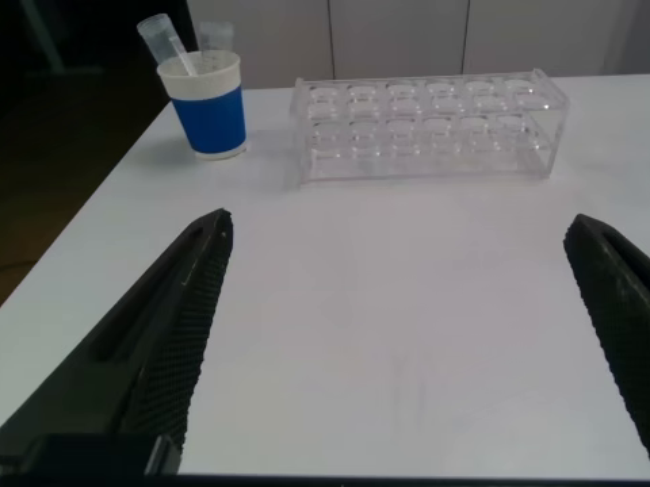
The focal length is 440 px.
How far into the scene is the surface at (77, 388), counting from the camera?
7.1 cm
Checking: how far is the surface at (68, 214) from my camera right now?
184.3 cm
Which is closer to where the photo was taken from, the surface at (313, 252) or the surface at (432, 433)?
the surface at (432, 433)
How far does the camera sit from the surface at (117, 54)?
327.8 cm
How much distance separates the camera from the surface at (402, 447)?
22.6 cm
